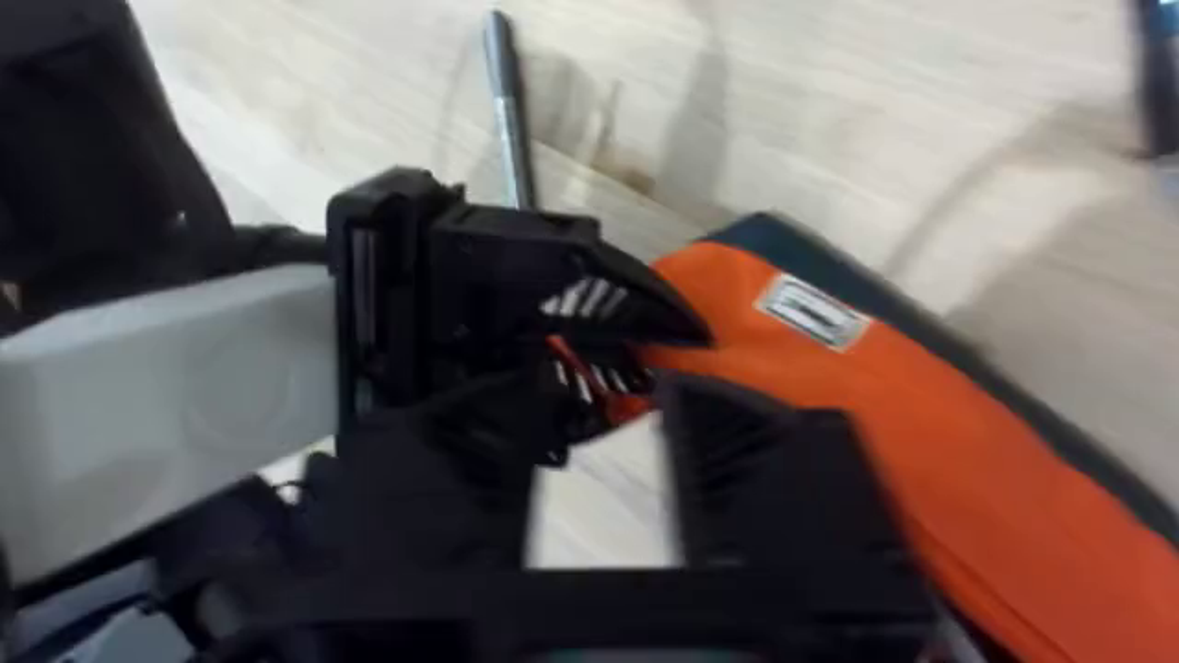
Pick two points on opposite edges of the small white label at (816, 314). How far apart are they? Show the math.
Actual span ≈ 3.8 cm
Edge pixels: (766, 287), (857, 336)
Span in the image = √((857 - 766)² + (336 - 287)²) = 103 px
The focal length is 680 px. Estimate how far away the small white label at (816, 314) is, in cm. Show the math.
Depth = focal length · actual span / span in the image = 680 · 3.8 / 103 = 25.1 cm
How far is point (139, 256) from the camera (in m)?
0.205
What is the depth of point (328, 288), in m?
0.203
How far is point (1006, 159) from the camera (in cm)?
25.2
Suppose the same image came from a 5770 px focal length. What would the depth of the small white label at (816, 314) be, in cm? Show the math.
Depth = focal length · actual span / span in the image = 5770 · 3.8 / 103 = 212.9 cm
